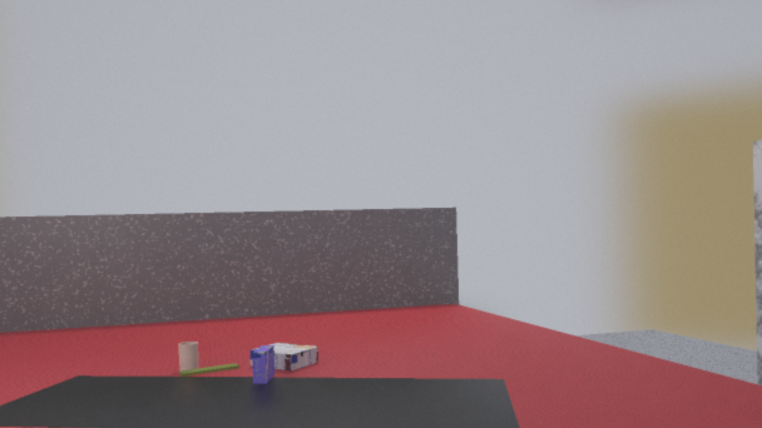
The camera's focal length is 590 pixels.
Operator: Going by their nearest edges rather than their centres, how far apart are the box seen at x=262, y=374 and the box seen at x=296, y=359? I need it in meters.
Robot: Roughly 0.031 m.
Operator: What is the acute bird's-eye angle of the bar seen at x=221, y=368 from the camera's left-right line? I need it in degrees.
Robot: Roughly 32°.
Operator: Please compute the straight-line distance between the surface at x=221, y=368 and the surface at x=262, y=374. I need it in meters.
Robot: Roughly 0.131 m.
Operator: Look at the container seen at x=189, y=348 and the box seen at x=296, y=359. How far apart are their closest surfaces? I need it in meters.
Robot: Roughly 0.087 m.
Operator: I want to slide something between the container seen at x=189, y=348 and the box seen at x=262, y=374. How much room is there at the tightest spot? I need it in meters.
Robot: Roughly 0.128 m.
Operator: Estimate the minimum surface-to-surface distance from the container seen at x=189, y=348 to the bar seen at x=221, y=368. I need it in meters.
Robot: Roughly 0.008 m.
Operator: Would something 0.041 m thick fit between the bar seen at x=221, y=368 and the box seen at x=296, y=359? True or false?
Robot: False.
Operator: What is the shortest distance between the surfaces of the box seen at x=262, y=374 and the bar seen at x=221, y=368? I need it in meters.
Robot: Roughly 0.070 m.
